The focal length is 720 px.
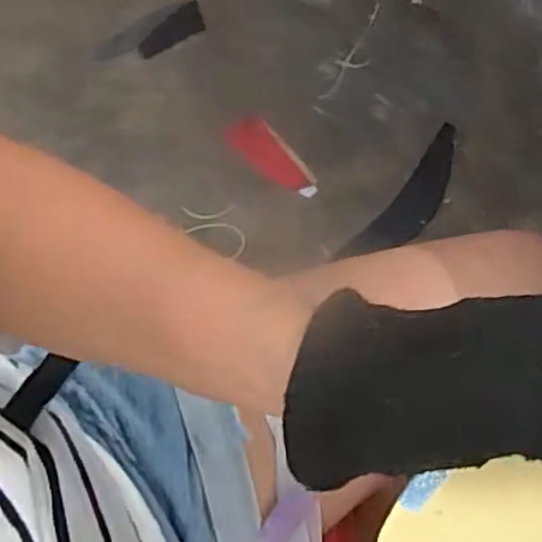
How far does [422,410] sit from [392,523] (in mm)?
49

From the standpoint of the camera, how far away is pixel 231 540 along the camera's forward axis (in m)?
0.433

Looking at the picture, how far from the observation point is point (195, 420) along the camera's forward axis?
42.1cm

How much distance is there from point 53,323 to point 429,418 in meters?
0.170

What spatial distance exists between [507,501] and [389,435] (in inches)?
1.61

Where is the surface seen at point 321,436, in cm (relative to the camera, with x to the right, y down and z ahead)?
(1.6, 5.0, 21.6)

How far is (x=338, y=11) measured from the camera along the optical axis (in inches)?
48.67

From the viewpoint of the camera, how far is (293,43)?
1.221 meters

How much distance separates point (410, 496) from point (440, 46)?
108.3 cm

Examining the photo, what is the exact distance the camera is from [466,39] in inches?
46.18

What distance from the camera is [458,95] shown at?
1.144m

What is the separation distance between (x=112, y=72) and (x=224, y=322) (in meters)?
1.119

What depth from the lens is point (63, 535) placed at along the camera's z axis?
0.344 meters

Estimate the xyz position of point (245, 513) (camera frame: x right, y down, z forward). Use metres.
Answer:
(-0.012, 0.142, 0.431)

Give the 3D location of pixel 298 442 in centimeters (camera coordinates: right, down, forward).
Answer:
(0.9, 5.2, 22.1)

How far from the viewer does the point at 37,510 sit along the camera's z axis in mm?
322

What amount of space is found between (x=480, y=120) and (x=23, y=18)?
0.840 metres

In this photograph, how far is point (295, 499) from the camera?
1.389 ft
